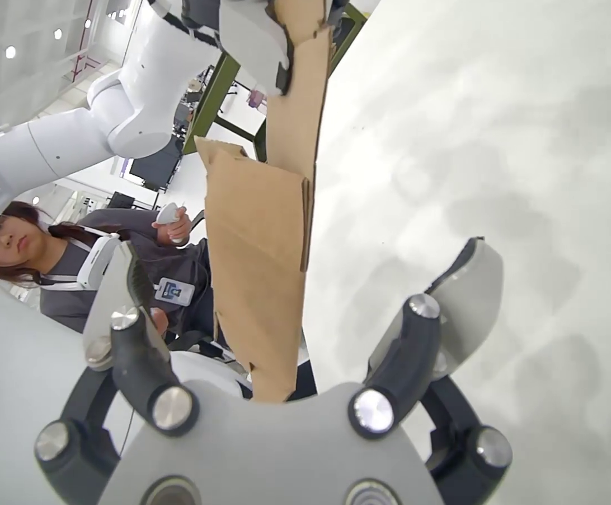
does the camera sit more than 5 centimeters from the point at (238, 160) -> yes
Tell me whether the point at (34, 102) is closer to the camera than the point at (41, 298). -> no
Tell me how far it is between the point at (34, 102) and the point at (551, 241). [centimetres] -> around 702.8 centimeters
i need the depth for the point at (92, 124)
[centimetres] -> around 33.4 centimeters
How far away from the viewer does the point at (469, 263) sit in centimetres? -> around 8.3 centimeters
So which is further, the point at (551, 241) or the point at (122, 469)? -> the point at (551, 241)
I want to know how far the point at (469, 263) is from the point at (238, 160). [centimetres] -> around 9.9 centimeters
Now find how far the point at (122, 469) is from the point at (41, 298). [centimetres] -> around 100.0 centimeters
